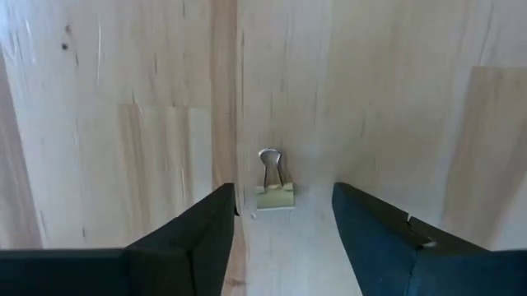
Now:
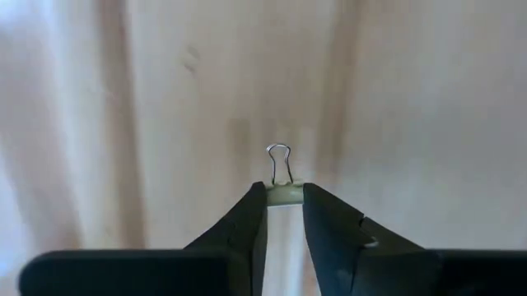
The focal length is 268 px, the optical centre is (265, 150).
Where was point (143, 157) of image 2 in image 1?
[27, 148]
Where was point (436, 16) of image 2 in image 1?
out of view
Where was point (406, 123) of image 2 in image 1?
[307, 92]
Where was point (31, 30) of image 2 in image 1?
out of view
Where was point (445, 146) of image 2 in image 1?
[352, 117]
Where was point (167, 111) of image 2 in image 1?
[47, 92]
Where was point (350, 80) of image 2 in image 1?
[240, 45]
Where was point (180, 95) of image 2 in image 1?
[59, 73]
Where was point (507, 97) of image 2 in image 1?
[408, 57]
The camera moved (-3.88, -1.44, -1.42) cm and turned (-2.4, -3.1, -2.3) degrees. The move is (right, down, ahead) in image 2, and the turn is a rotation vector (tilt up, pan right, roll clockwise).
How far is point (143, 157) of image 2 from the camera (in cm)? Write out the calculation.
Match in image 1: (27, 148)
Lens distortion: small
With the camera's turn undone = (27, 148) rotated by (2.4, 3.1, 2.3) degrees = (52, 128)
Shift in x = 52 - 143 = -91 px
Pixels from centre = 52 - 265 = -213 px
Depth = (focal length * move right - pixels from centre * move ahead) / shift = (268 * (-3.88) - (-213) * (-1.42)) / (-91) = (-1039.84 - 302.46) / (-91) = -1342.3 / (-91) = 14.8 cm
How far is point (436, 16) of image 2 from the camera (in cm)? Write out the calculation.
Match in image 1: out of view, so can't triangulate
Depth by eye ~ 10.2 cm
